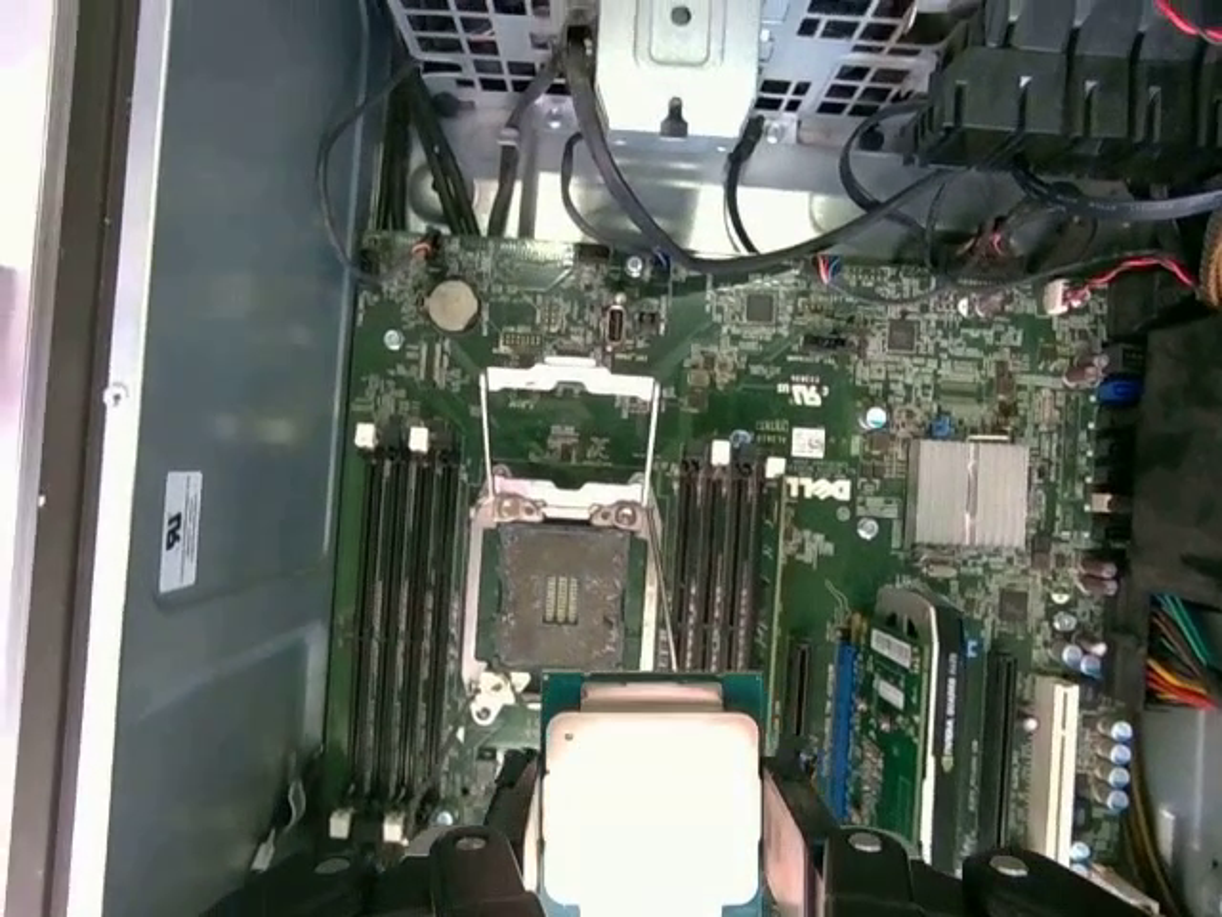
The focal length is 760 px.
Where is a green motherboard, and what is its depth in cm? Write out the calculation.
Position in the image: (621, 463)
Endpoints: (338, 531), (1076, 574)
Span in the image = sqrt((1076 - 338)^2 + (574 - 531)^2) = 739 px
True span: about 29.8 cm
Distance from the camera = focal length * true span / span in the image = 760 * 29.8 / 739 = 30.6 cm
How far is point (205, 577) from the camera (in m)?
0.20
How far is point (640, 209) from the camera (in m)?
0.26
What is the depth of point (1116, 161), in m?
0.25
